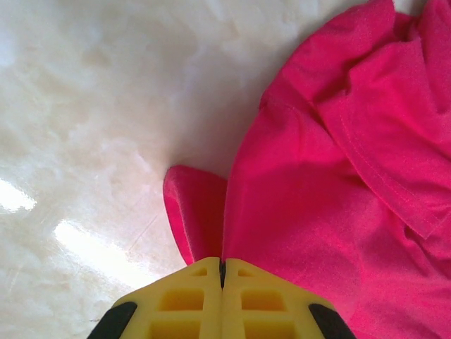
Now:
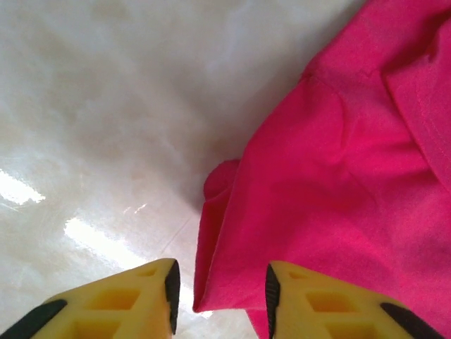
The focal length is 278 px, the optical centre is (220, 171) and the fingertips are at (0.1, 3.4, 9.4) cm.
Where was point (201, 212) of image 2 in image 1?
[166, 210]
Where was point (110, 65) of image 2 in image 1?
[95, 98]
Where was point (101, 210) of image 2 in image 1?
[86, 207]
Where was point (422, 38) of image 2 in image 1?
[338, 77]
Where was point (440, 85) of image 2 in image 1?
[357, 112]
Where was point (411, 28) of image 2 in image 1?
[330, 70]
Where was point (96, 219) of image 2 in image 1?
[83, 215]
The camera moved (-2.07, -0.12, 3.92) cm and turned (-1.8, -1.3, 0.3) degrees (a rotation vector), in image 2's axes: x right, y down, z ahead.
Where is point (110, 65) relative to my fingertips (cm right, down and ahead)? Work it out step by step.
In image 1: (95, 98)
Lens distortion: small
With the camera's turn undone = (95, 98) rotated by (1.8, 1.3, -0.3) degrees = (101, 90)
Disparity in y = 90 - 65 = 25 px
Pixels from centre = 90 - 171 = -81 px
Depth = (focal length * move down - pixels from centre * move ahead) / disparity = (278 * (-0.12) - (-81) * 3.92) / 25 = (-33.36 - (-317.52)) / 25 = 284.16 / 25 = 11.4 cm
Right of the camera = (x - centre x) * depth / focal length = (110 - 220) * 11.4 / 278 = -4.5 cm
Down from the camera = (y - centre y) * depth / focal length = (65 - 171) * 11.4 / 278 = -4.3 cm
From the fingertips = (right, down, depth) - fingertips = (-4.5, -4.3, 11.4) - (0.1, 3.4, 9.4) = (-4.6, -7.7, 2.0) cm
Between the fingers? no
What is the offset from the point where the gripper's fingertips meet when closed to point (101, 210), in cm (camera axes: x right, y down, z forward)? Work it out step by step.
In image 1: (86, 207)
Lens distortion: small, but the parallax is too slight for a reliable depth
Depth ~ 12.7 cm
Right of the camera = (x - centre x) * depth / focal length = (101 - 220) * 12.7 / 278 = -5.4 cm
Down from the camera = (y - centre y) * depth / focal length = (210 - 171) * 12.7 / 278 = 1.8 cm
From the fingertips = (right, down, depth) - fingertips = (-5.4, 1.8, 12.7) - (0.1, 3.4, 9.4) = (-5.5, -1.6, 3.3) cm
Between the fingers? no
